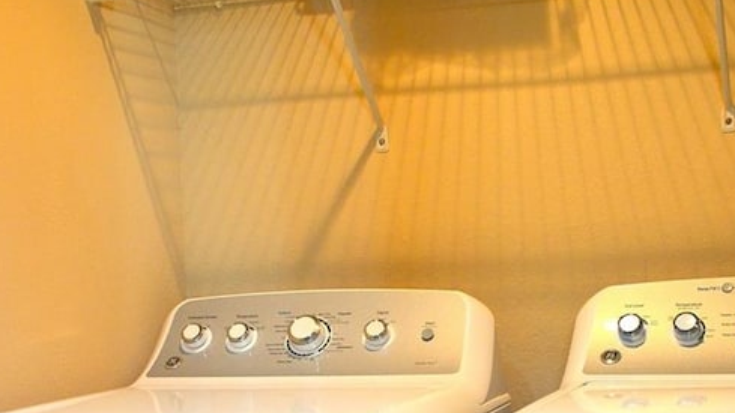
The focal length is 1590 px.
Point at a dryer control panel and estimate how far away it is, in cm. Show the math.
Location: (320, 334)
Opposite edges: (158, 343), (492, 331)
Apparent size = √((492 - 158)² + (343 - 331)²) = 334 px
Real size ≈ 60.1 cm
Depth = focal length × real size / apparent size = 1590 × 60.1 / 334 = 286.1 cm
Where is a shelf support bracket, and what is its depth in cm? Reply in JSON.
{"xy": [719, 21], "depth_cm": 285.3}
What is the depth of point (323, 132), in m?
3.220
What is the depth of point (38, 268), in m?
2.746
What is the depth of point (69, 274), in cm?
284.2
